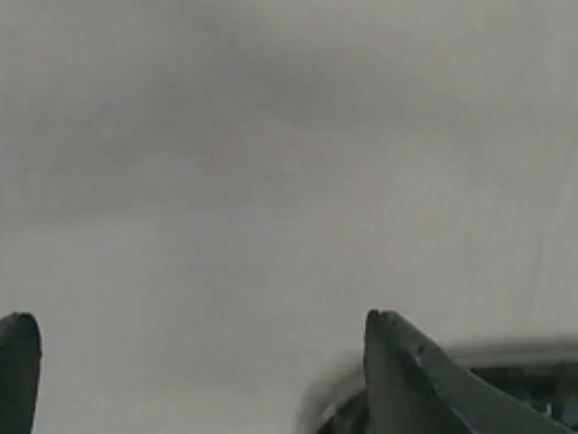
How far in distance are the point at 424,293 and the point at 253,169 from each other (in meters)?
0.055

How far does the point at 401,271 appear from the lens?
21.7 centimetres

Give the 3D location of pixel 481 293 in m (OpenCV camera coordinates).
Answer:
(0.048, 0.019, 0.221)

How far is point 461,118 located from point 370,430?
0.285 ft

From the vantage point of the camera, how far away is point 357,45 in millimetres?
194

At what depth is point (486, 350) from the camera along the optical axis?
0.747 ft

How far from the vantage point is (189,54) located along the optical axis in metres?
0.192

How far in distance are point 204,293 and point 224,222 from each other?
0.066 ft

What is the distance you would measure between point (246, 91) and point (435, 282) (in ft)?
0.224

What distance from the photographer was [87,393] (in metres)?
0.226

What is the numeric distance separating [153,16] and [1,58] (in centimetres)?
3.6

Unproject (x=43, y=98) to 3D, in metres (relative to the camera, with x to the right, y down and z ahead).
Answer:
(-0.056, -0.027, 0.194)

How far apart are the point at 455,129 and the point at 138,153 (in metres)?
0.074

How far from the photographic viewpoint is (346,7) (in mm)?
190

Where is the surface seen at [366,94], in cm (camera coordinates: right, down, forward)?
(1.8, -2.8, 19.8)

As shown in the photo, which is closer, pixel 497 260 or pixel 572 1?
pixel 572 1

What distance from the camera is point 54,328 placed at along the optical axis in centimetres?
21.8

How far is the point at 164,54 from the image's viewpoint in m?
0.191

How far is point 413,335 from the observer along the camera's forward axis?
5.12 inches
